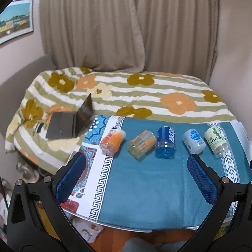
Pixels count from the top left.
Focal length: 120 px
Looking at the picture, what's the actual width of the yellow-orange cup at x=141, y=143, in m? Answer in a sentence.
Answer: A gripper closing on the yellow-orange cup at x=141, y=143 needs an opening of about 0.060 meters.
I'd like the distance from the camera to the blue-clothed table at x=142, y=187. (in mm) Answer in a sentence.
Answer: The blue-clothed table at x=142, y=187 appears at a camera distance of 304 millimeters.
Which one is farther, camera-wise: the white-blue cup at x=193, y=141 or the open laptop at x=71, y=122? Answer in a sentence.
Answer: As for the white-blue cup at x=193, y=141 and the open laptop at x=71, y=122, the farther away is the open laptop.
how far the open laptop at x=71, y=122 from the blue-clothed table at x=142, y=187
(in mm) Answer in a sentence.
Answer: In the real scene, the open laptop at x=71, y=122 and the blue-clothed table at x=142, y=187 are separated by 692 millimeters, point to point.
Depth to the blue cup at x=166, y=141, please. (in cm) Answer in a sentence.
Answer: The depth of the blue cup at x=166, y=141 is 34.7 centimeters.
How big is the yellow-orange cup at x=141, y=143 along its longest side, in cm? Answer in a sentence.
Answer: The longest visible dimension of the yellow-orange cup at x=141, y=143 is 9.6 centimeters.
